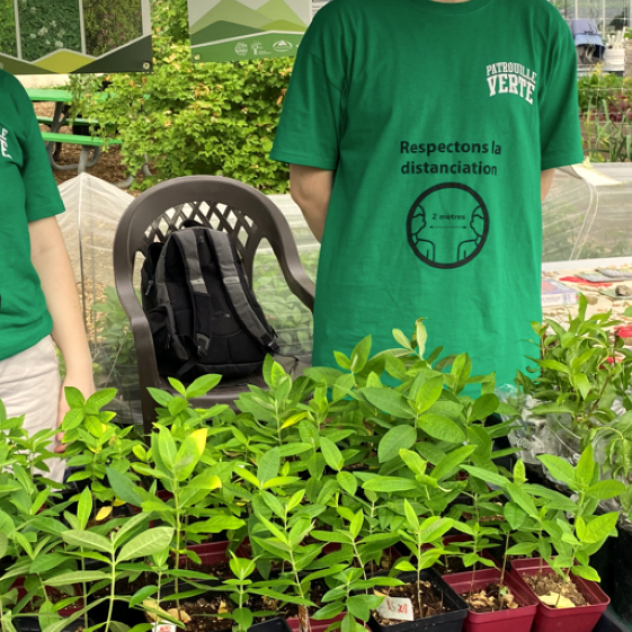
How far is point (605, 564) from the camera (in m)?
1.229
